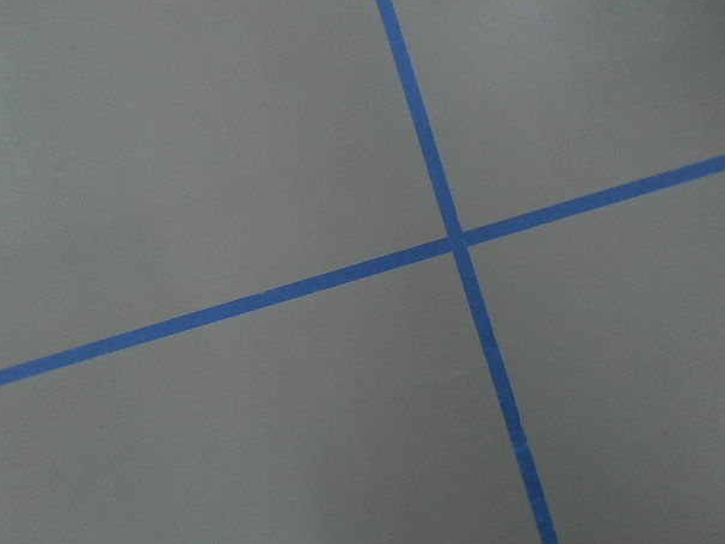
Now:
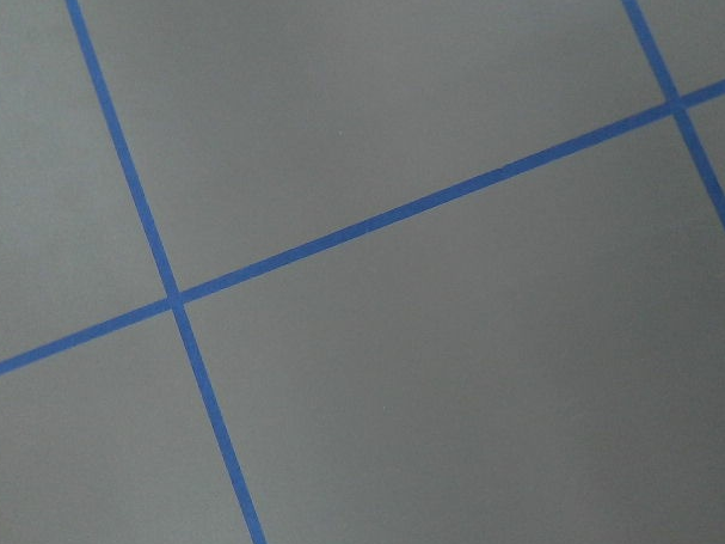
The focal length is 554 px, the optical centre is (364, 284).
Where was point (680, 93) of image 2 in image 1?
[462, 228]
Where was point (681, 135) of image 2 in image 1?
[459, 276]
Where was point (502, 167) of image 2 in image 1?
[262, 291]
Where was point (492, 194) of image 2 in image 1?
[248, 319]
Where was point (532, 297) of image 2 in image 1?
[279, 441]
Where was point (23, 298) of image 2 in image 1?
out of view
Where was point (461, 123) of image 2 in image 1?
[223, 236]
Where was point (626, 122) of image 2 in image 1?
[401, 255]
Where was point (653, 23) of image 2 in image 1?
[443, 147]
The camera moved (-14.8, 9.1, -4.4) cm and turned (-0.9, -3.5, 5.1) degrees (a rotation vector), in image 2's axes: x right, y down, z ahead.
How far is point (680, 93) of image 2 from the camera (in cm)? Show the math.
Match in image 1: (462, 228)
Lens distortion: small
Corrected for the turn = (462, 228) rotated by (0.9, 3.5, -5.1) degrees = (492, 208)
Disparity in x = 492 − 680 = -188 px
Pixels from centre = 492 − 364 = 128 px
Depth = (focal length × move right − pixels from centre × move ahead) ÷ disparity = (554 × (-14.8) − 128 × (-4.4)) ÷ (-188) = (-8199.2 − (-563.2)) ÷ (-188) = -7636 ÷ (-188) = 40.6 cm
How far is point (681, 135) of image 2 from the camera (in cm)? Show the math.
Match in image 1: (459, 276)
Lens distortion: small
Corrected for the turn = (459, 276) rotated by (0.9, 3.5, -5.1) degrees = (493, 257)
Disparity in x = 493 − 681 = -188 px
Pixels from centre = 493 − 364 = 129 px
Depth = (focal length × move right − pixels from centre × move ahead) ÷ disparity = (554 × (-14.8) − 129 × (-4.4)) ÷ (-188) = (-8199.2 − (-567.6)) ÷ (-188) = -7631.6 ÷ (-188) = 40.6 cm
